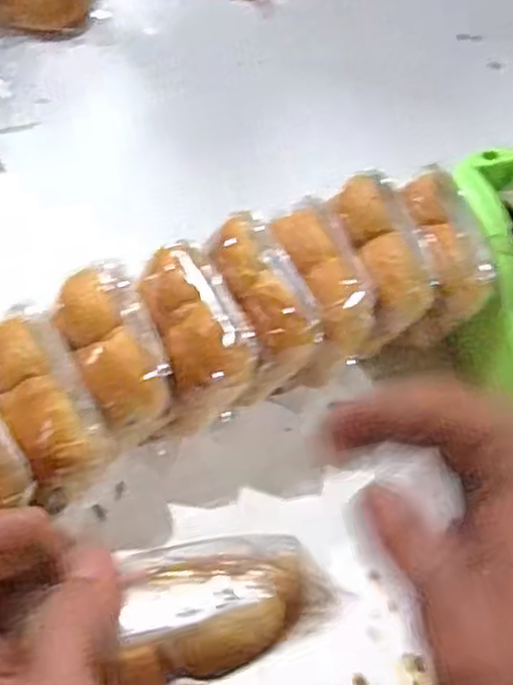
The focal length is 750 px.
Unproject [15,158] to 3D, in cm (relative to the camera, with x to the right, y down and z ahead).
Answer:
(-19.9, -15.2, 60.2)

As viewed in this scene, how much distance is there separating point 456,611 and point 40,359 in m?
0.275

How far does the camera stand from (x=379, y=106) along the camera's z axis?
688 millimetres

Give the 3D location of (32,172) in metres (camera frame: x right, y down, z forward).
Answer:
(-0.184, -0.139, 0.599)

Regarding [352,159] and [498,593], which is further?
[352,159]

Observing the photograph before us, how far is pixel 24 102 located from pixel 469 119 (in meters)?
0.399

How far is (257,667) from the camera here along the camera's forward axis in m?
0.462

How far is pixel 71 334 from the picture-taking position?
44.1cm

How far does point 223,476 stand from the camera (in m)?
0.514

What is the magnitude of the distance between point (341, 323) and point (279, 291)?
0.049 m

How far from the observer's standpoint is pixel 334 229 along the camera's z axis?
479 millimetres

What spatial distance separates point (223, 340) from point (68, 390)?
3.70 inches

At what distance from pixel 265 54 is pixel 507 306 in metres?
0.352

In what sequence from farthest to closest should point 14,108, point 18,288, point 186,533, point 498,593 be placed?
point 14,108, point 18,288, point 186,533, point 498,593

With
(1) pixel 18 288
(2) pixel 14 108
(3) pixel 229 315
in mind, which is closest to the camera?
(3) pixel 229 315

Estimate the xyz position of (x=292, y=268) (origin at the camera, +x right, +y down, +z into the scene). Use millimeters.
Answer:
(21, -45, 457)

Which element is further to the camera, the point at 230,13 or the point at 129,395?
the point at 230,13

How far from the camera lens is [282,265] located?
0.457 m

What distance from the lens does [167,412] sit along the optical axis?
0.450 m

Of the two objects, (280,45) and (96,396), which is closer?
(96,396)

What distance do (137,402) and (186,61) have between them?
0.370m

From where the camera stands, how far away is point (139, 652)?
10.14 inches

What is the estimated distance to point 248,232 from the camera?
18.22 inches
